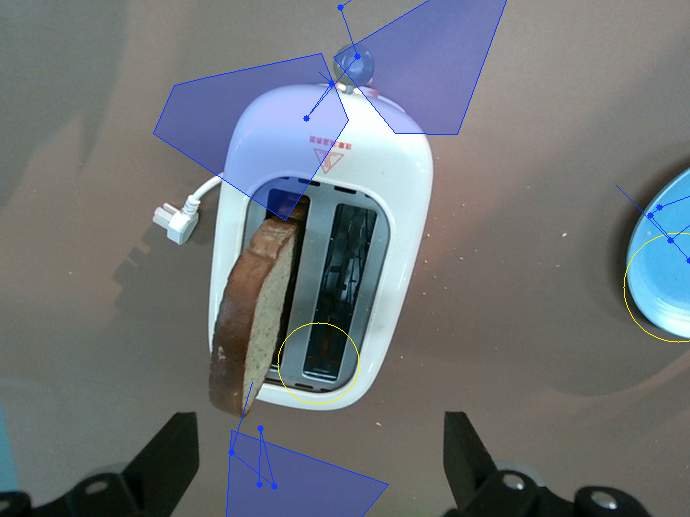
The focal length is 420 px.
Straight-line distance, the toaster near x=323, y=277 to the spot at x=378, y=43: 22 cm.
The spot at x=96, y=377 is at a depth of 50 cm.
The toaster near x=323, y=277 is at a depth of 27 cm.
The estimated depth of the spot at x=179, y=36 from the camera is 36 cm.
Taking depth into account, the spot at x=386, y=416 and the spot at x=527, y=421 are 17 cm apart.
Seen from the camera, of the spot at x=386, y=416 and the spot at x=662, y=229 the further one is the spot at x=386, y=416.
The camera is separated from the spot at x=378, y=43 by 36 cm.
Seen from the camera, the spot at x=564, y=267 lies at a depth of 43 cm.
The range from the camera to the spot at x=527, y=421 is 50 cm.
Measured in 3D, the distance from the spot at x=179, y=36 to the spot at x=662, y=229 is 49 cm.
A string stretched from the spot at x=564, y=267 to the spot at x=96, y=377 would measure 55 cm.
